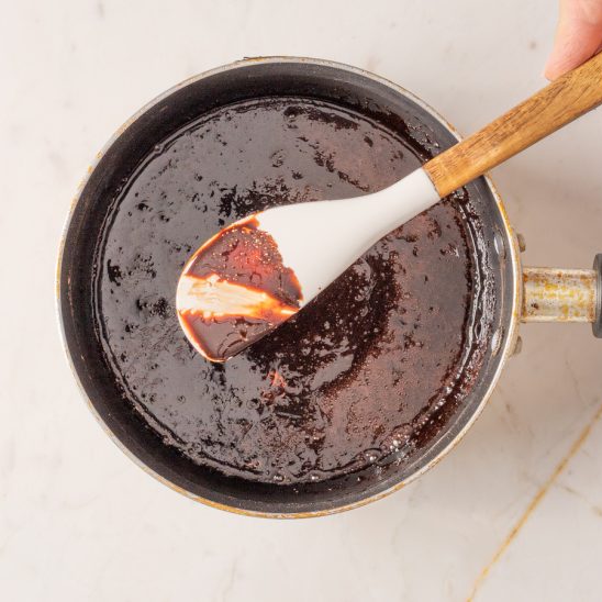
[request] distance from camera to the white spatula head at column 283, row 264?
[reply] About 380 millimeters.
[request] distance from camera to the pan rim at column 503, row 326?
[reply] About 396 millimeters.
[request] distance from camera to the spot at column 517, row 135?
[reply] About 361 millimeters.
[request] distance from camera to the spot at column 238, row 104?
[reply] About 403 millimeters.
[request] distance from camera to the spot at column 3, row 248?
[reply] About 446 millimeters.
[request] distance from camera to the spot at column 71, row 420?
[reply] About 445 millimeters.
